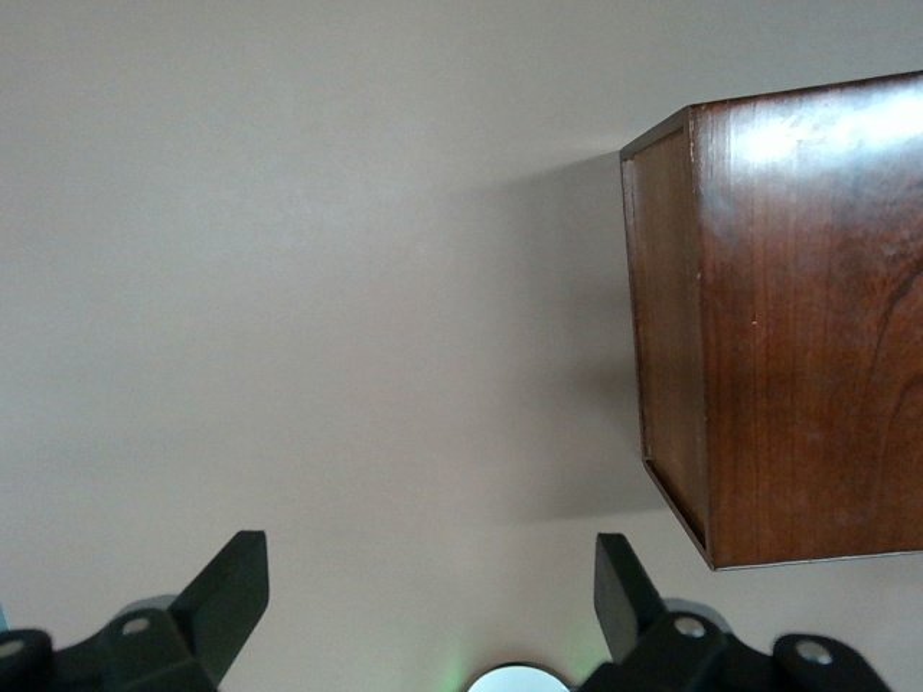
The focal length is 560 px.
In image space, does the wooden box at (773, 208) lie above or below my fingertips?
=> above
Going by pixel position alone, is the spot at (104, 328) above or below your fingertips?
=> above
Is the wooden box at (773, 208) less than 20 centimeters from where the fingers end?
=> nope
